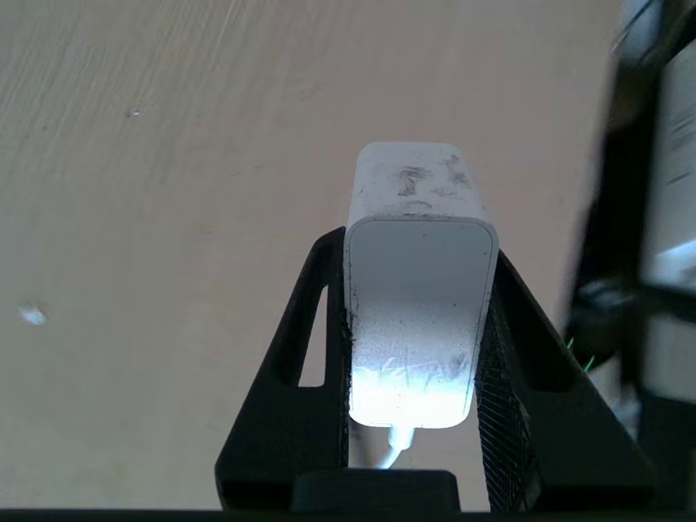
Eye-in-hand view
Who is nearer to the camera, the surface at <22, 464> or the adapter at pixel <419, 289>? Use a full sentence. Between the surface at <22, 464> and the adapter at pixel <419, 289>, the one closer to the camera is the adapter at pixel <419, 289>.
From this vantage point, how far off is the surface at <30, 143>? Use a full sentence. The surface at <30, 143> is at a depth of 29.5 centimeters.
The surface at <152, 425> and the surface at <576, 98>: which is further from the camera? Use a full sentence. As for the surface at <152, 425> and the surface at <576, 98>, the farther away is the surface at <576, 98>.
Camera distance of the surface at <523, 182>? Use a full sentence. The surface at <523, 182> is at a depth of 31.5 centimeters.
